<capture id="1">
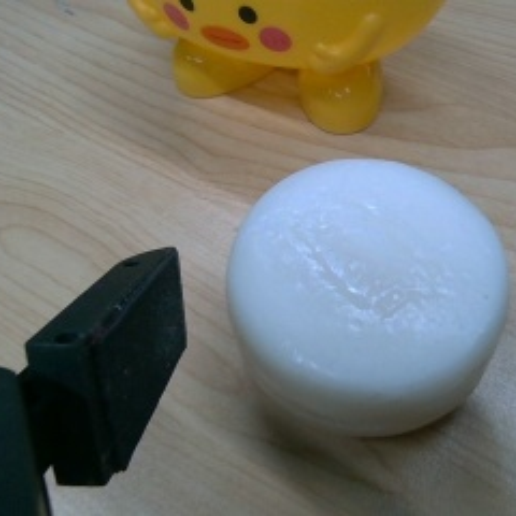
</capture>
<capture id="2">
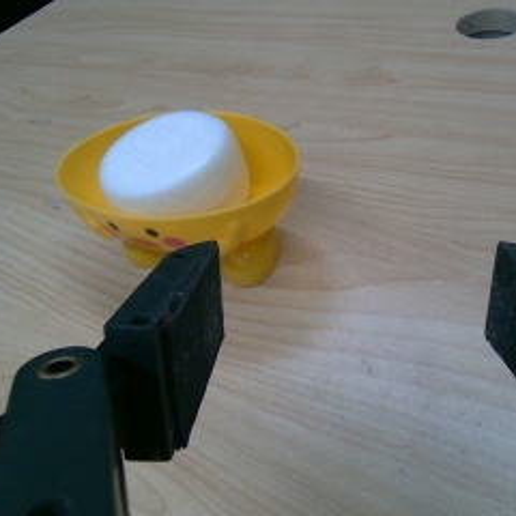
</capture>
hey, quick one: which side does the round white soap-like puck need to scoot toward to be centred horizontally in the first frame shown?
left

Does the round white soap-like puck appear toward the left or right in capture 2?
left

